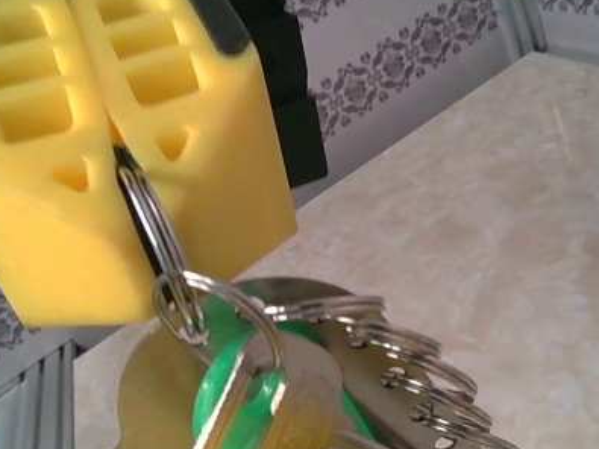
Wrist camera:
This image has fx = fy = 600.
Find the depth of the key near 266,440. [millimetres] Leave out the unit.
77
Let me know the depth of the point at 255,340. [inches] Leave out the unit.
3.1
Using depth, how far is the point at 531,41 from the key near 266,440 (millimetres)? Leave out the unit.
842
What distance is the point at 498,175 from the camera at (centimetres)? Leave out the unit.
60.6
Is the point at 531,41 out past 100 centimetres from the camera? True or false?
False.
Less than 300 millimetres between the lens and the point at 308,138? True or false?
True.
